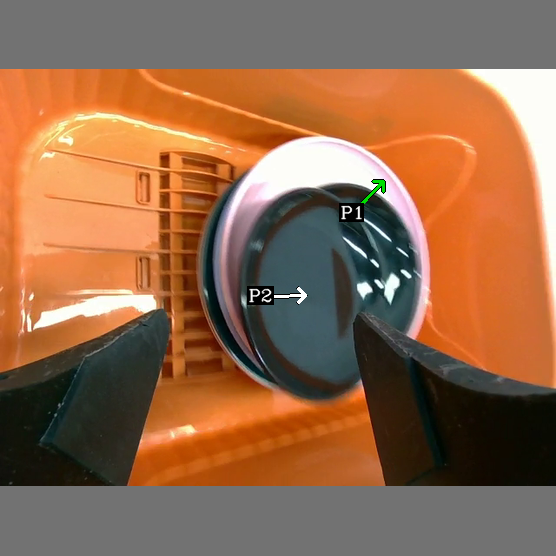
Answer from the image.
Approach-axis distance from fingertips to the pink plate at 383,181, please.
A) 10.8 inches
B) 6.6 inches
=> B
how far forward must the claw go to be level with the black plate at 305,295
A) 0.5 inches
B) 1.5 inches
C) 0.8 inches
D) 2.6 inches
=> D
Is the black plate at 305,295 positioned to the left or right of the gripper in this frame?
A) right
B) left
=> A
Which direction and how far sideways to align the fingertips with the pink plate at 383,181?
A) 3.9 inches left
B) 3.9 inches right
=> B
